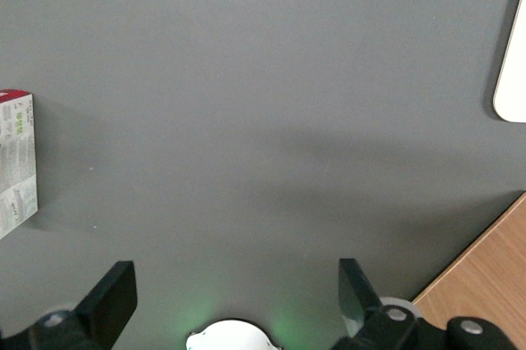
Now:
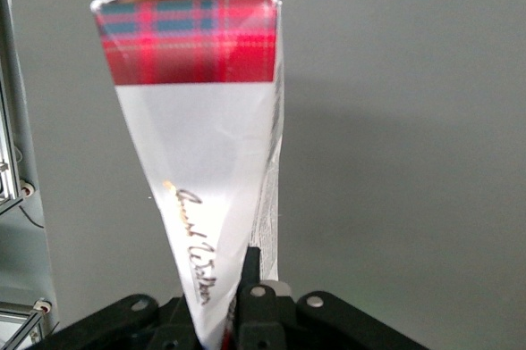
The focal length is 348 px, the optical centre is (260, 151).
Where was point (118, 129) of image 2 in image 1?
out of view
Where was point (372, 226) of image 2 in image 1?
[178, 181]
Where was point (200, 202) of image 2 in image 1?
out of view
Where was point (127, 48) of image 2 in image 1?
out of view
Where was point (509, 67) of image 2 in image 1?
[272, 32]
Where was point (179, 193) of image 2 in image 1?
out of view
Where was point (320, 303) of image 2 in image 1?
on the gripper
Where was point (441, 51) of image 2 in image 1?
[212, 15]
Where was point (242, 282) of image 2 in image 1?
on the gripper
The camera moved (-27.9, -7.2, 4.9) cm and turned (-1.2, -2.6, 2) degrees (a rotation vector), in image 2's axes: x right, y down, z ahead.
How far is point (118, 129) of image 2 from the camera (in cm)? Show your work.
In image 1: out of view, so can't triangulate
Estimated depth: about 51.1 cm
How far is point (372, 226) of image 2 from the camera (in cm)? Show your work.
In image 1: (178, 181)
Lens distortion: small
Corrected for the turn = (178, 181) rotated by (1.2, 2.6, -2) degrees = (196, 176)
Shift in x = 196 - 372 = -176 px
Pixels from centre = 196 - 260 = -64 px
Depth = (focal length * move right - pixels from centre * move ahead) / shift = (348 * (-27.9) - (-64) * 4.9) / (-176) = (-9709.2 - (-313.6)) / (-176) = -9395.6 / (-176) = 53.4 cm
